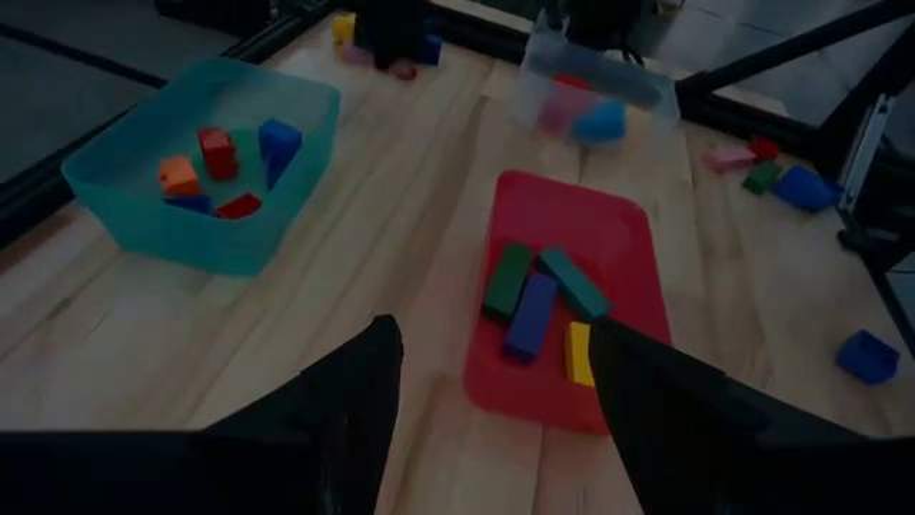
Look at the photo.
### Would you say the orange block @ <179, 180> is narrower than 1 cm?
no

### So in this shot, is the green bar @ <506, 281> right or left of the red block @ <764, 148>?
left

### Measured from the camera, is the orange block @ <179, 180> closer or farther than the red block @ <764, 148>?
closer

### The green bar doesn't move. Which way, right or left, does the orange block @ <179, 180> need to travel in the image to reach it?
right

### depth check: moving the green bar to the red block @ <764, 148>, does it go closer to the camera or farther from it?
farther

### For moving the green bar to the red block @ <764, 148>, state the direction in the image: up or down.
up

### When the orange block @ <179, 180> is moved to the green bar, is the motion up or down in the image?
down

